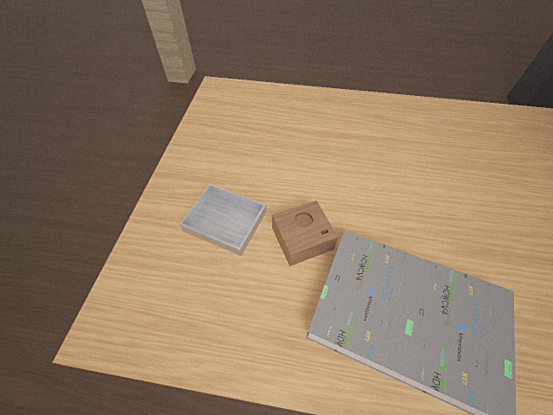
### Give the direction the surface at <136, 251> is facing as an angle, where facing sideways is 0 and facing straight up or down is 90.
Around 90 degrees

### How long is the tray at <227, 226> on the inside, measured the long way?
Around 4 inches

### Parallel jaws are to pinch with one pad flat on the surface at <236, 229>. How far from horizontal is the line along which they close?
Around 90 degrees

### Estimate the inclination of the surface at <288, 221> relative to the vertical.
Around 90 degrees

